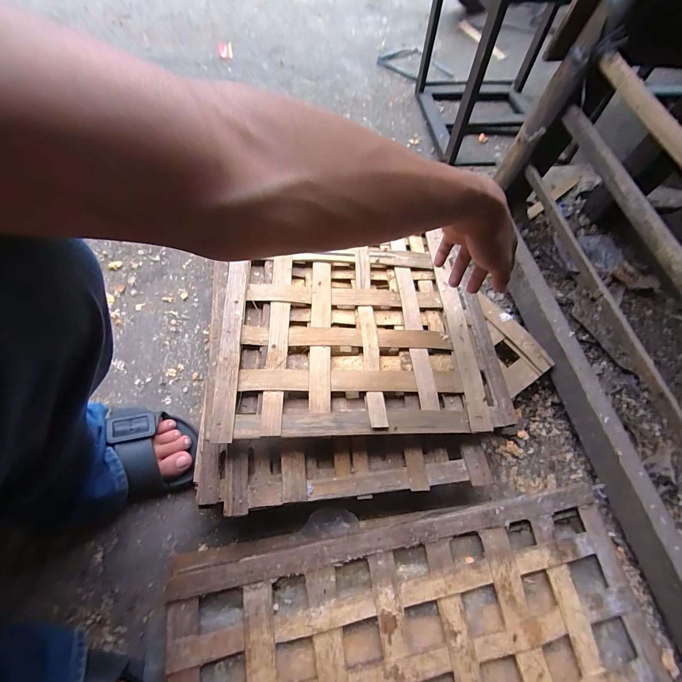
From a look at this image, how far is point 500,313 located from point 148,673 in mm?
684

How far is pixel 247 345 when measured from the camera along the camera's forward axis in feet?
1.522

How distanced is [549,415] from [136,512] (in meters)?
0.651

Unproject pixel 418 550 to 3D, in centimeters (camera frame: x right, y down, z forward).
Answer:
(9.9, 26.5, 42.8)

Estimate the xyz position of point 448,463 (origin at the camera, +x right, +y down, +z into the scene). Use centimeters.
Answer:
(14.3, 16.4, 45.3)

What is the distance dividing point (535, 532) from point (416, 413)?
0.220 m

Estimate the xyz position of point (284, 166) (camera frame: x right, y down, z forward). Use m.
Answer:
(-0.026, -0.081, 0.157)

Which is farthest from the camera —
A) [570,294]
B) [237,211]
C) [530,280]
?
[570,294]

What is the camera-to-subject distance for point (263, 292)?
0.502 m

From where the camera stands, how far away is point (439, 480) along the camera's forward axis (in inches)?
17.41

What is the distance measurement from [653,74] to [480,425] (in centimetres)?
67.1

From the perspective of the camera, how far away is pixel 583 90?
0.480 meters

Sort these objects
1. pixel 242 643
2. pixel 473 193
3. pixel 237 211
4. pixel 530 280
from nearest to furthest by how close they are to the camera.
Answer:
pixel 237 211
pixel 473 193
pixel 242 643
pixel 530 280

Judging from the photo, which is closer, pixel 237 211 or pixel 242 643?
pixel 237 211

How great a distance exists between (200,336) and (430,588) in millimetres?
495

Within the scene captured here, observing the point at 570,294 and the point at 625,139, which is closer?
the point at 570,294

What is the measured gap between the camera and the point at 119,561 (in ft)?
1.406

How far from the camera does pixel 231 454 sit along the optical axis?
1.391 ft

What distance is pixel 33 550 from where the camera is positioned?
431 mm

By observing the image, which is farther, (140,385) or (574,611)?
(140,385)

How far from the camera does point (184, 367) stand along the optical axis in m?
0.551

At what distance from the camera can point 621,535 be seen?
0.499 meters

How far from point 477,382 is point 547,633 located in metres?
0.299
